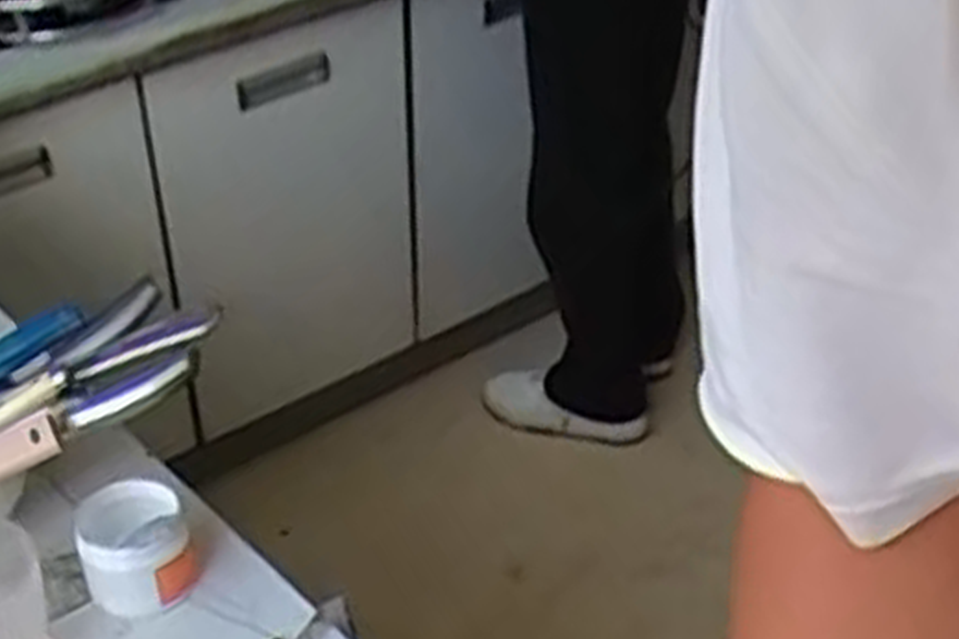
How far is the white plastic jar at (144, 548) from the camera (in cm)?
84.3
